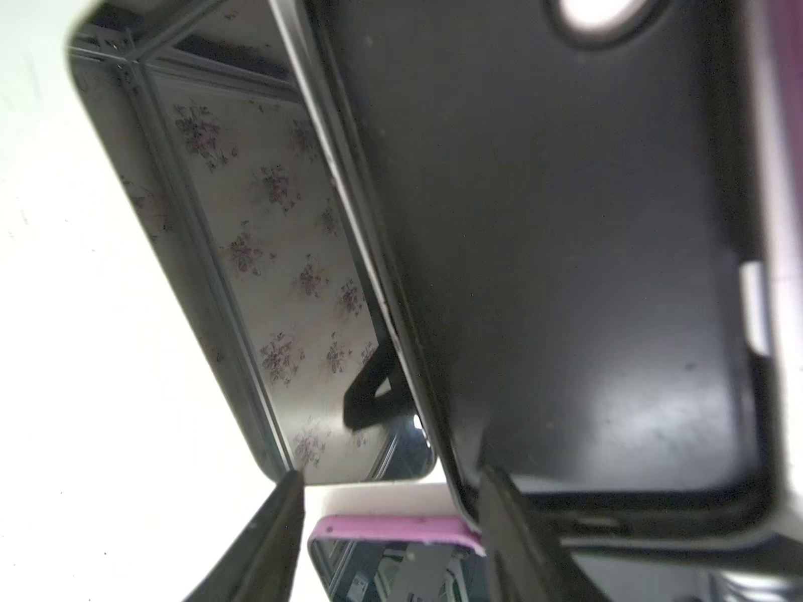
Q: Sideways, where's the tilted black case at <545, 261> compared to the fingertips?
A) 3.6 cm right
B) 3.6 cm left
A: A) 3.6 cm right
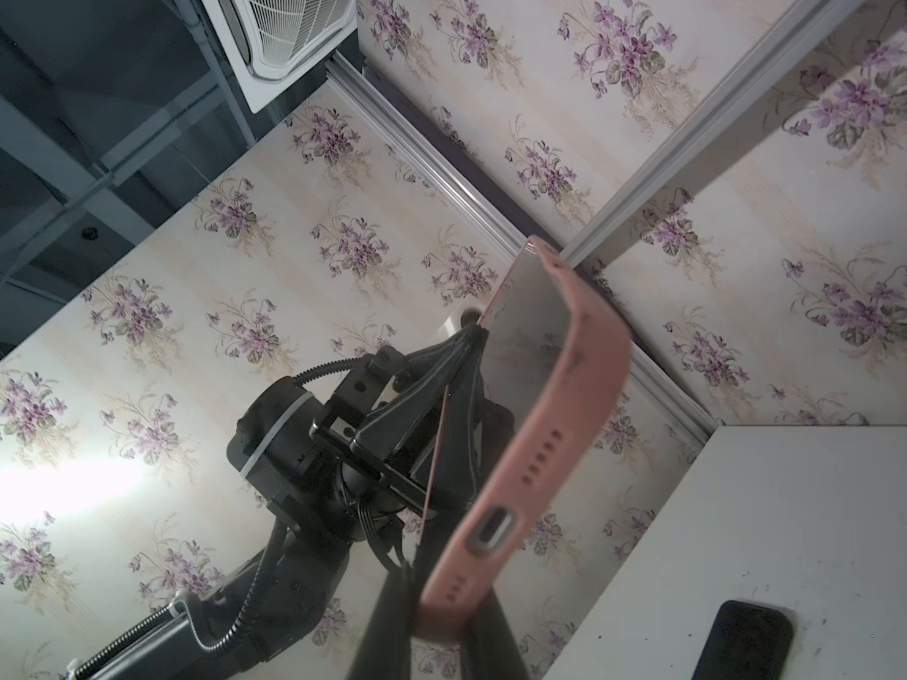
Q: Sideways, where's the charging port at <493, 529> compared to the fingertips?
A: 1.1 cm right
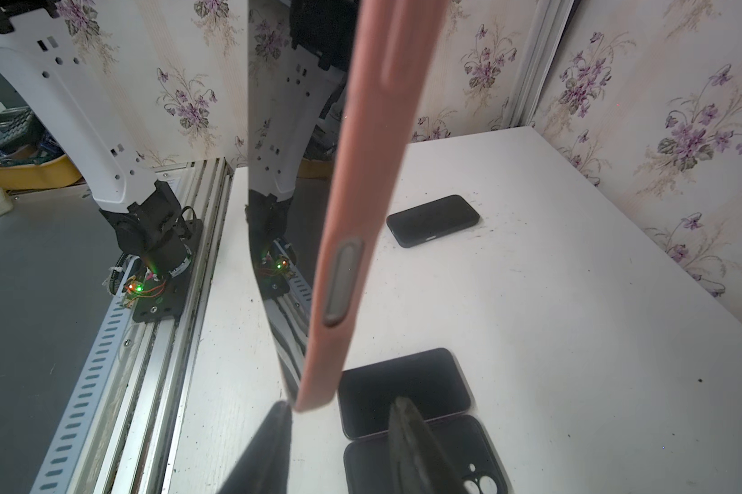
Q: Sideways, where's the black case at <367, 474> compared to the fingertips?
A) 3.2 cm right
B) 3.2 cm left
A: A) 3.2 cm right
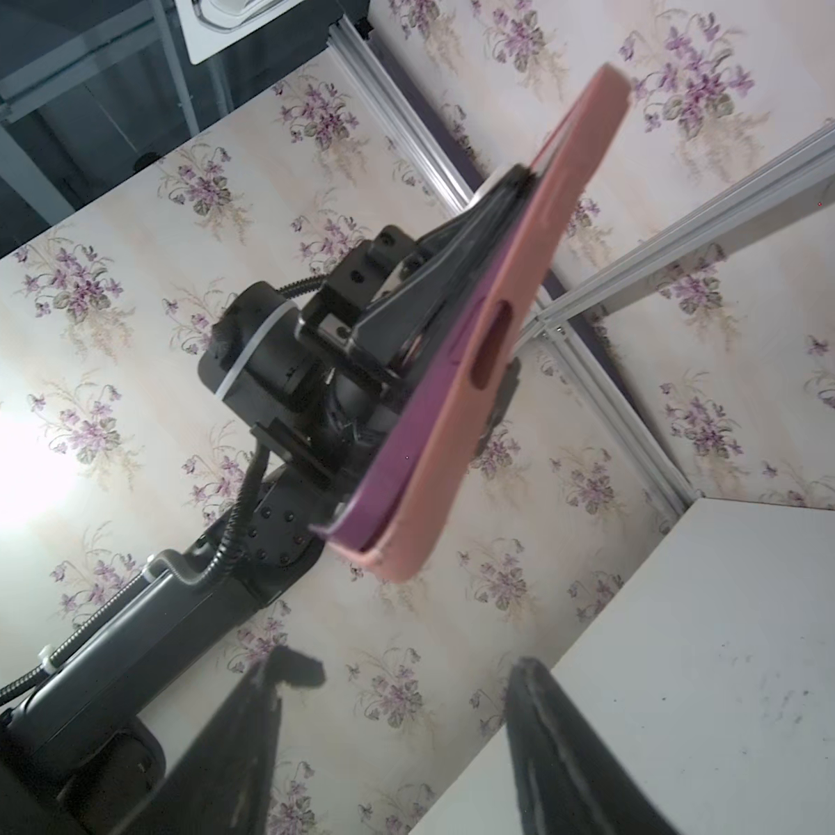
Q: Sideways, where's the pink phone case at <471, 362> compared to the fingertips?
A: 2.0 cm right
